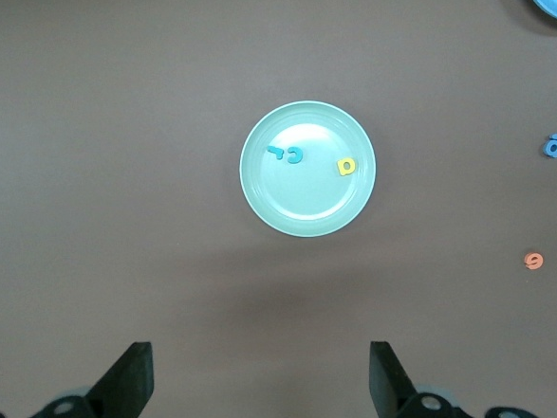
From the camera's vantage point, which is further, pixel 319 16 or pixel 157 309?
pixel 157 309

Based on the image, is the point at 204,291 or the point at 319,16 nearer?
the point at 319,16

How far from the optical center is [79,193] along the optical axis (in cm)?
56.7

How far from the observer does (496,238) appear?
0.568 meters

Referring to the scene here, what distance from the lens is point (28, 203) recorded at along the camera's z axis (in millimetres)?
571

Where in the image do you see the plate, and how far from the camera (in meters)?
[302, 202], 0.558 meters

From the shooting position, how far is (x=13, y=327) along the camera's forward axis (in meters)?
0.597

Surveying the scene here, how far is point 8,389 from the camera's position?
611 millimetres

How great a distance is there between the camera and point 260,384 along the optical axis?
604 millimetres

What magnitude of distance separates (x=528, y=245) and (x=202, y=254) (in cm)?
51.3

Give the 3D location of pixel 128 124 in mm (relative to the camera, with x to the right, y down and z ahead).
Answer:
(-224, -126, 553)

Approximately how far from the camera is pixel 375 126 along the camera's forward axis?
547 millimetres

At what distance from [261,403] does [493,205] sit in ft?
1.617

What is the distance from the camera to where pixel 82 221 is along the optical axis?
0.573m

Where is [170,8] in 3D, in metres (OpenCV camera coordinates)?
(-0.156, -0.289, 0.530)

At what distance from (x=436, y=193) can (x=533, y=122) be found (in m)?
0.178

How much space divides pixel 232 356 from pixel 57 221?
0.350 metres

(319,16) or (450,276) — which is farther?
(450,276)
